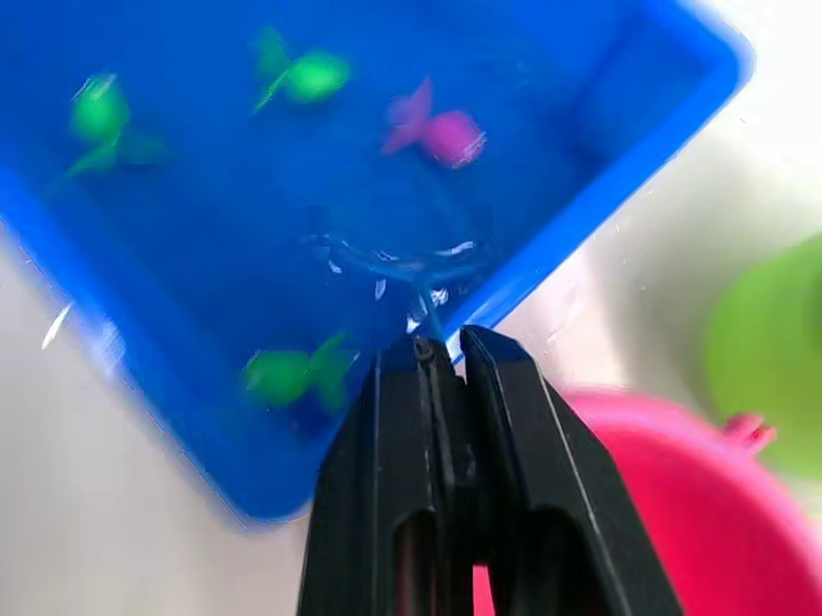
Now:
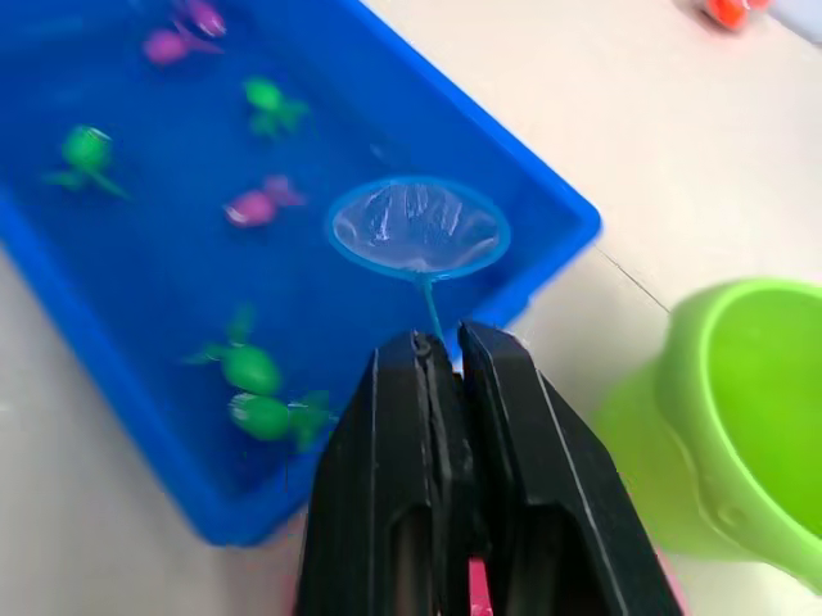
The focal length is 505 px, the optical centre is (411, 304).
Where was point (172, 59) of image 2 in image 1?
out of view
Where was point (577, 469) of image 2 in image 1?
on the gripper
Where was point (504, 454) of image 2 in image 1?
on the gripper
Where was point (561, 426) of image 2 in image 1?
on the gripper
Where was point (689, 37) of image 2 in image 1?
out of view
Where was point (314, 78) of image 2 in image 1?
out of view
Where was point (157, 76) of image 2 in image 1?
out of view
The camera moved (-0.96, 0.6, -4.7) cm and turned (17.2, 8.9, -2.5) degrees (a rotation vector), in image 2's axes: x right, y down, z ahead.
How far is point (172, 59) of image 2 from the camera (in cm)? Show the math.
Same point in image 1: out of view, so can't triangulate
Depth ≈ 29.5 cm
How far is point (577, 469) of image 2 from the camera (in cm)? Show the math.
Same point in image 1: it moves with the camera, so can't triangulate
Depth ≈ 6.0 cm
